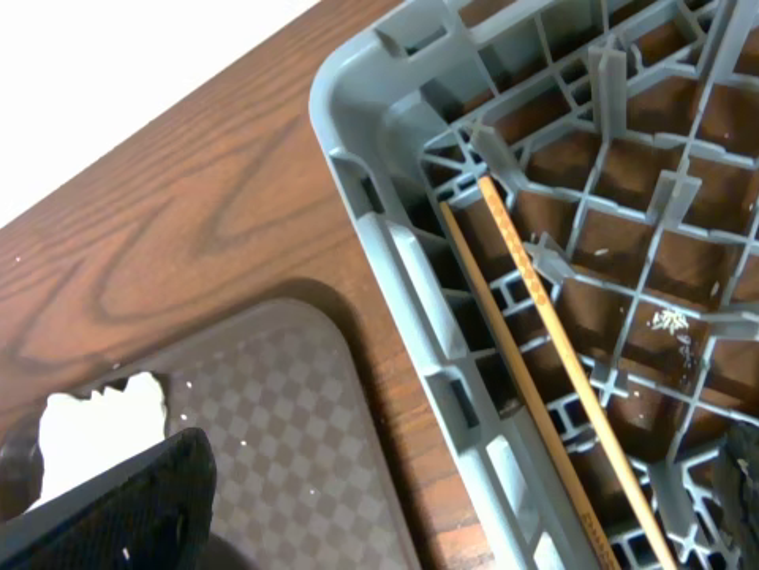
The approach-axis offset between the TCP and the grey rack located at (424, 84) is 0.186m.
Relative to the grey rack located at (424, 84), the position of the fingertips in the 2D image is lower.
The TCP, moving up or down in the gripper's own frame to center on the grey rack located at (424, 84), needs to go 0.056m up.
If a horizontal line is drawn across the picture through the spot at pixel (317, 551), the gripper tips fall above it.
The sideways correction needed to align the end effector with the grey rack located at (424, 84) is 0.017m left.
